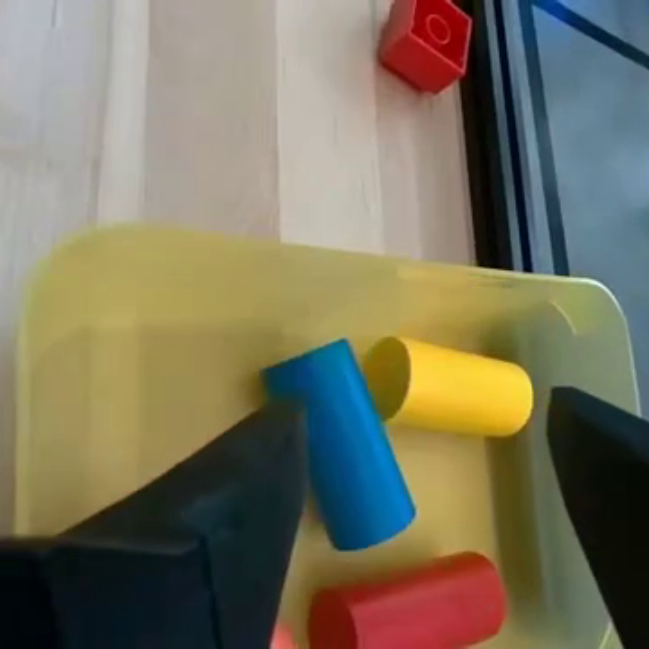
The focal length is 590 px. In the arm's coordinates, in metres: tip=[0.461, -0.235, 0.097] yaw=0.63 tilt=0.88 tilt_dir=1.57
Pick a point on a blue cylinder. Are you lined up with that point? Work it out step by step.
Blue cylinder: pixel (339, 442)
Where the gripper would land, going straight down: (224, 458)
Error right in the picture ≈ 0.026 m
Error up in the picture ≈ 0.005 m
Picture right, in the arm's axes = (cos(yaw), sin(yaw)) = (cos(0.63), sin(0.63)) = (0.808, 0.589)
Picture up, in the arm's axes = (-sin(yaw), cos(yaw)) = (-0.589, 0.808)
Move = error right · picture right + error up · picture up = 0.026 · (0.808, 0.589) + 0.005 · (-0.589, 0.808) = (0.018, 0.019) m
Goal = tip + move = (0.461, -0.235) + (0.018, 0.019) = (0.479, -0.216) m
Length of the move = √(0.018² + 0.019²) = 0.026 m
Lined up (within 0.02 m)? 0.026 ≥ 0.02, so no
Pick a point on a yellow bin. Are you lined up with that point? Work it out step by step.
Yellow bin: pixel (116, 361)
Where the gripper would land, going straight down: (224, 458)
Error right in the picture ≈ -0.036 m
Error up in the picture ≈ 0.025 m
Picture right, in the arm's axes = (cos(yaw), sin(yaw)) = (cos(0.63), sin(0.63)) = (0.808, 0.589)
Picture up, in the arm's axes = (-sin(yaw), cos(yaw)) = (-0.589, 0.808)
Move = error right · picture right + error up · picture up = -0.036 · (0.808, 0.589) + 0.025 · (-0.589, 0.808) = (-0.044, -0.001) m
Goal = tip + move = (0.461, -0.235) + (-0.044, -0.001) = (0.417, -0.236) m
Length of the move = √((-0.044)² + (-0.001)²) = 0.044 m
Lined up (within 0.02 m)? 0.044 ≥ 0.02, so no
